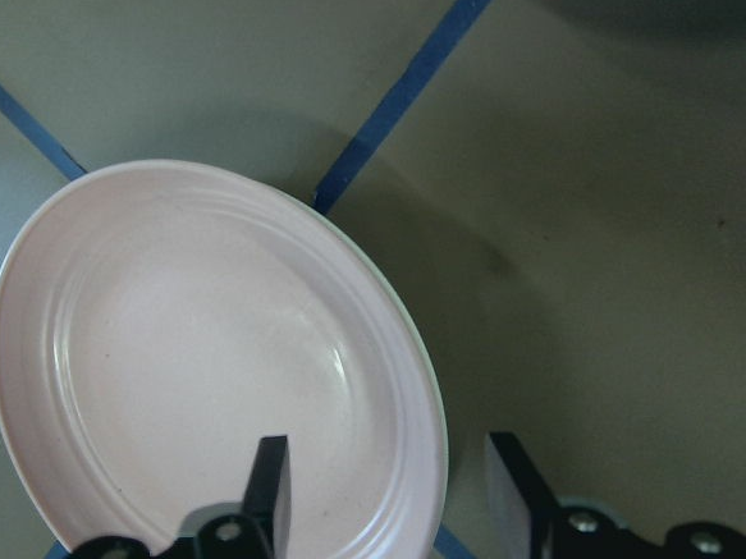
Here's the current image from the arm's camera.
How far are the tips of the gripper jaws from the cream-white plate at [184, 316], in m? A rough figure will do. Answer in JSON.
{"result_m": 0.13}
